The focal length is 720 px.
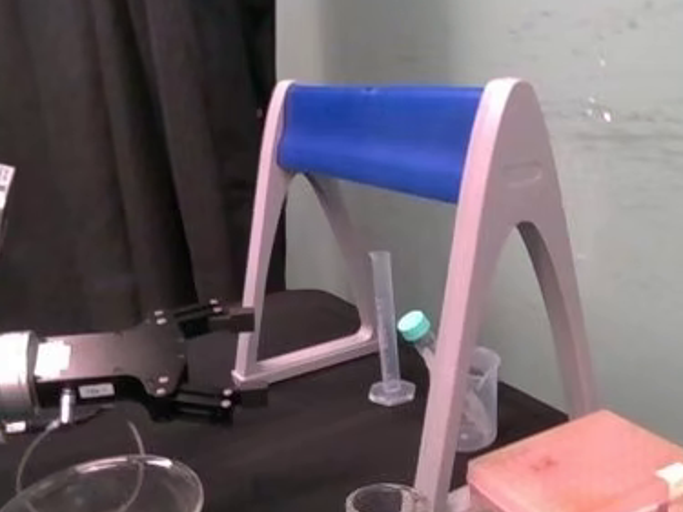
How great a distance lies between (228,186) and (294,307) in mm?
229

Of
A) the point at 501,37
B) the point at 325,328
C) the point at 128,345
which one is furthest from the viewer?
the point at 501,37

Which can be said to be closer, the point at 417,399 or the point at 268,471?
the point at 268,471

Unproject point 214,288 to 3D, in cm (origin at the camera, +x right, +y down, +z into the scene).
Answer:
(-18.4, 4.9, 103.7)

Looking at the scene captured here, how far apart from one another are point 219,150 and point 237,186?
57 millimetres

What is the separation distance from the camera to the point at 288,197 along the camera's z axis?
1.548m

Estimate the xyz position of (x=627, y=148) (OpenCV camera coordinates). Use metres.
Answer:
(0.316, -0.118, 0.802)

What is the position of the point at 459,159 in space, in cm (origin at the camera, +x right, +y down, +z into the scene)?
(7.0, -5.7, 43.4)

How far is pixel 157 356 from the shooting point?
0.471 m

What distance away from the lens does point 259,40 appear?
1239 millimetres

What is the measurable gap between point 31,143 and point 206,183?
0.410 m

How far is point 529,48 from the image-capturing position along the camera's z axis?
90.1cm

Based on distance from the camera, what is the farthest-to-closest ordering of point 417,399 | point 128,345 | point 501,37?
point 501,37 > point 417,399 > point 128,345

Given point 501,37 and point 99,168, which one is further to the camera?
point 99,168

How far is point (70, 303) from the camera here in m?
1.297

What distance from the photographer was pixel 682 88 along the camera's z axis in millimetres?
731

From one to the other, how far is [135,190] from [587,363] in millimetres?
805

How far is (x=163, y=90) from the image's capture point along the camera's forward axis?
0.979 meters

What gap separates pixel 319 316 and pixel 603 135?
38.5cm

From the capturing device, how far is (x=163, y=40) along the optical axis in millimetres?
959

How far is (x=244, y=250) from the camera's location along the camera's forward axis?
3.407 ft

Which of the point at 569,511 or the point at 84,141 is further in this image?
the point at 84,141

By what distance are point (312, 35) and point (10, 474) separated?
1024mm
